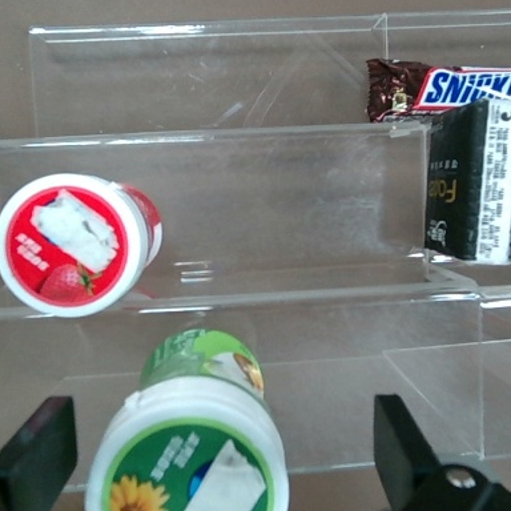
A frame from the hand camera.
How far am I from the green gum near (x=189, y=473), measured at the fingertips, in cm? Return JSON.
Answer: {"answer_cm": 2.6}
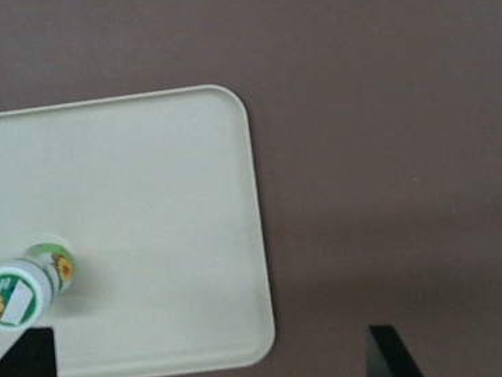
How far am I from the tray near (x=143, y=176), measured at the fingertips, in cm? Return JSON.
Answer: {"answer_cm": 35.9}
